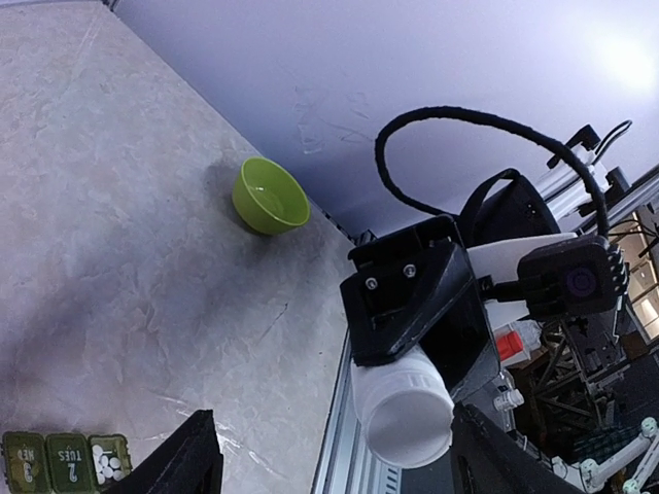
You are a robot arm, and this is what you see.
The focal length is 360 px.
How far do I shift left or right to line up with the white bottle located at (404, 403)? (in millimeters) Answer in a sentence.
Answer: Lining my fingers up with the white bottle located at (404, 403) takes a sideways move of 20 millimeters to the right.
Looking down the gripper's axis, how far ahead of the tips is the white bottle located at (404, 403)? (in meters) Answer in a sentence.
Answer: The remaining forward travel before the fingers are even with the white bottle located at (404, 403) is 0.006 meters.
